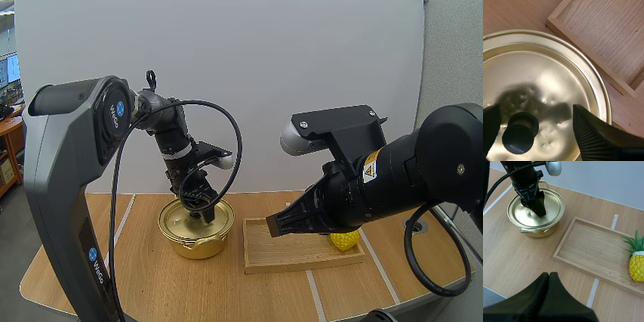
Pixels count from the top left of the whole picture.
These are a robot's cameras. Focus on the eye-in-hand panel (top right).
The breadth of the black knob located at 520,132 is about 0.8in.
In camera coordinates, the lid located at 541,73 has a depth of 5.0in.
Taking its longest dimension, the black knob located at 520,132 measures about 1.3in.
